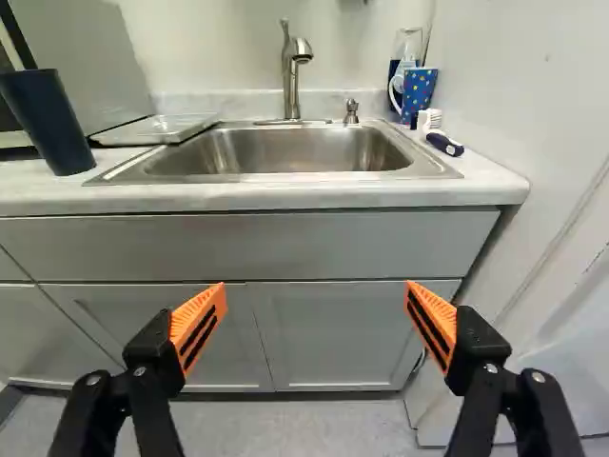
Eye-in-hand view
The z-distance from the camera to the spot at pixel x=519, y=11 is 0.354 meters.
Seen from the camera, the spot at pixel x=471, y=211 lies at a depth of 0.372 meters.
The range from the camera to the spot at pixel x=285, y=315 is 0.512 meters.
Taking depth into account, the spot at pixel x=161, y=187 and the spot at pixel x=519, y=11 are 0.657 meters apart.
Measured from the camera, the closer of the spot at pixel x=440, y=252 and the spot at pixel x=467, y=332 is the spot at pixel x=467, y=332.
